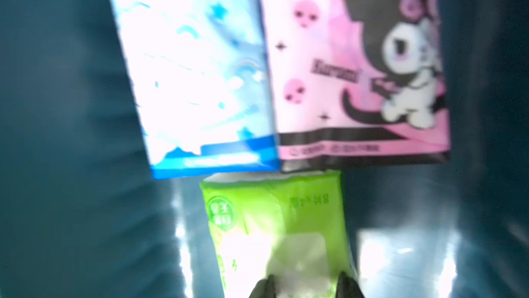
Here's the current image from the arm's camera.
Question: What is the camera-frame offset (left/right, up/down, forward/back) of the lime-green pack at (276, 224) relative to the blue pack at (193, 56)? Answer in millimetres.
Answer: right 27; down 53; forward 5

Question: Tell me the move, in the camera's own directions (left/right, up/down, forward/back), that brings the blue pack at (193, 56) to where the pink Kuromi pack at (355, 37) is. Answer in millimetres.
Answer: right 51; up 1; back 13

